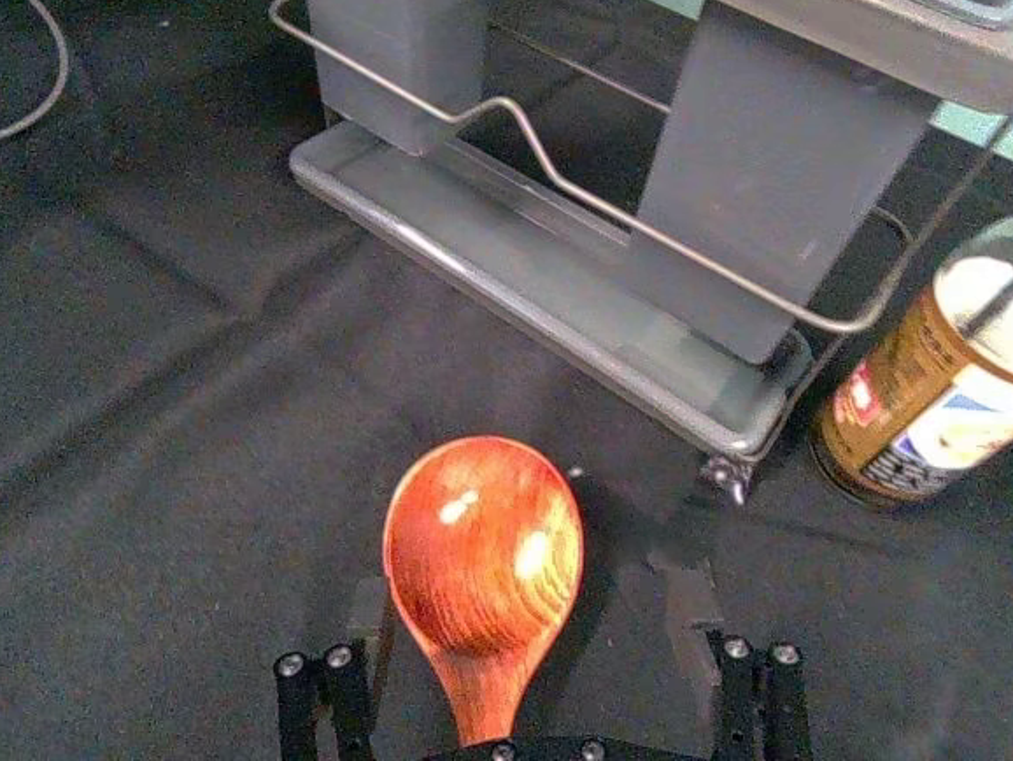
Do you know how wide the wooden spoon is in inches? Just the number.
2.3
the depth at the wooden spoon in inches? Just the number.
8.7
